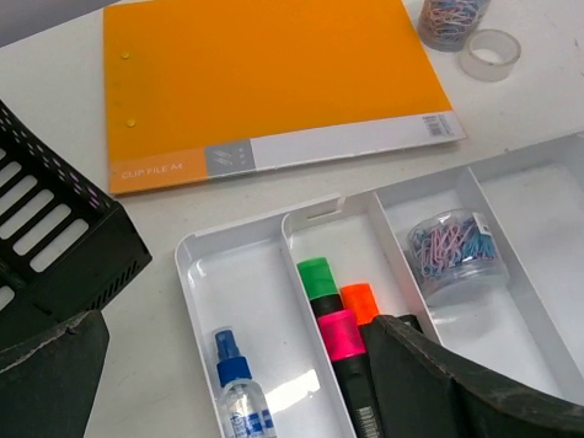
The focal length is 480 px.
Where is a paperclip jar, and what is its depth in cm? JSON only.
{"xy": [456, 262], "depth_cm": 33.4}
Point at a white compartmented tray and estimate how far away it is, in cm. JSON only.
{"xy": [566, 203], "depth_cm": 40.3}
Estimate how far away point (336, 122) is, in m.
0.44
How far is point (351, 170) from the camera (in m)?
0.43
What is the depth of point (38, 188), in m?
0.43
